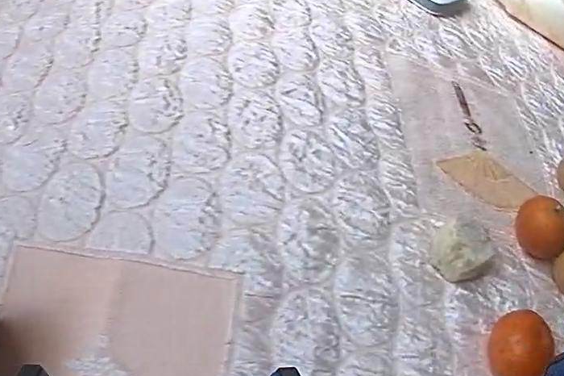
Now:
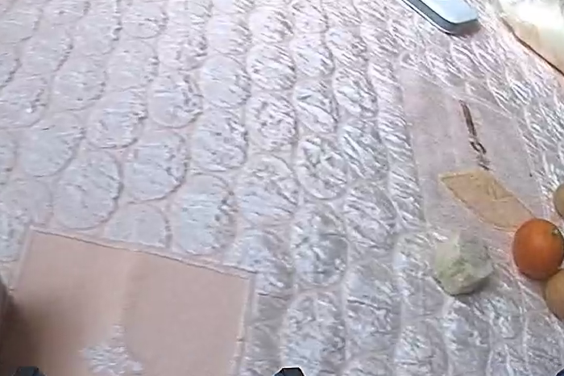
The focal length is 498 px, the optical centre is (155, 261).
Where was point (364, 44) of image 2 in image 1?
[349, 33]
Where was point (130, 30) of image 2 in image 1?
[109, 40]
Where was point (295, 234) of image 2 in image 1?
[282, 231]
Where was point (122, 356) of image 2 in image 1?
[109, 365]
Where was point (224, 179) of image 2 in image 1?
[207, 181]
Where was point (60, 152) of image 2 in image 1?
[42, 166]
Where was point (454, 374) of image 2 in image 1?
[459, 365]
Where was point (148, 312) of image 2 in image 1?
[133, 320]
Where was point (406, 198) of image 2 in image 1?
[399, 185]
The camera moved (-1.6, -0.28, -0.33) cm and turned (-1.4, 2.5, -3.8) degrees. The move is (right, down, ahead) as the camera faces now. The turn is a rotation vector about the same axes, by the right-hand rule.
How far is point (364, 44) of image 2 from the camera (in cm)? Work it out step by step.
In image 1: (349, 33)
Lens distortion: too large to triangulate
Estimated depth ≈ 30.1 cm
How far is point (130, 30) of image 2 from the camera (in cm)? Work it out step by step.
In image 1: (109, 40)
Lens distortion: too large to triangulate
Estimated depth ≈ 28.8 cm
